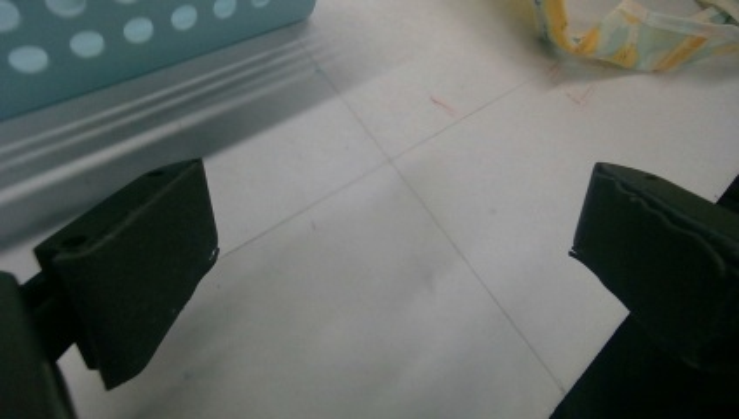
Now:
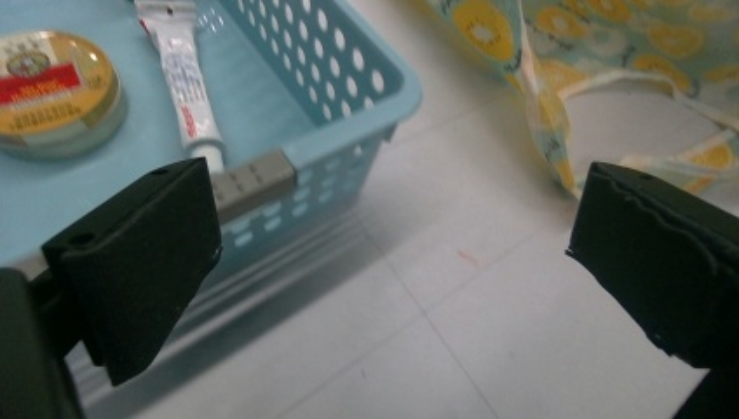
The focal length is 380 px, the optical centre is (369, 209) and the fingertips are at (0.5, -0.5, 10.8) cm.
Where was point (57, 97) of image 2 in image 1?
out of view
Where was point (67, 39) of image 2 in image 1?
out of view
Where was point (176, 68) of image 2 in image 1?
out of view
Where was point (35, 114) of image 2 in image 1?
out of view
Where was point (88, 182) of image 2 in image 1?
out of view
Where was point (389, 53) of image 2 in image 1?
out of view
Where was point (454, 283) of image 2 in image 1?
[426, 131]
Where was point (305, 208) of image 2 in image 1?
[233, 5]
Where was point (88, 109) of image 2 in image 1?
out of view
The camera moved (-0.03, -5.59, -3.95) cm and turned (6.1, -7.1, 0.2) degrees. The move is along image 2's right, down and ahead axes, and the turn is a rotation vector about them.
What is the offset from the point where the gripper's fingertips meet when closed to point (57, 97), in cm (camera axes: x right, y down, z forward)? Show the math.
Same point in image 1: out of view, so can't triangulate
Depth by eye ~ 18.6 cm
Right of the camera ~ -15.5 cm
Down from the camera ~ -5.6 cm
Offset = (right, down, depth) - fingertips = (-15.5, -5.6, 18.6) - (0.5, -0.5, 10.8) = (-16.0, -5.1, 7.8) cm
If I closed now, would that point be between the fingertips? no
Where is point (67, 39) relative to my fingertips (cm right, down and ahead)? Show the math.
Same point in image 1: out of view, so can't triangulate
Depth by eye ~ 20.3 cm
Right of the camera ~ -16.4 cm
Down from the camera ~ -9.2 cm
Offset = (right, down, depth) - fingertips = (-16.4, -9.2, 20.3) - (0.5, -0.5, 10.8) = (-16.9, -8.7, 9.5) cm
If I closed now, would that point be between the fingertips? no
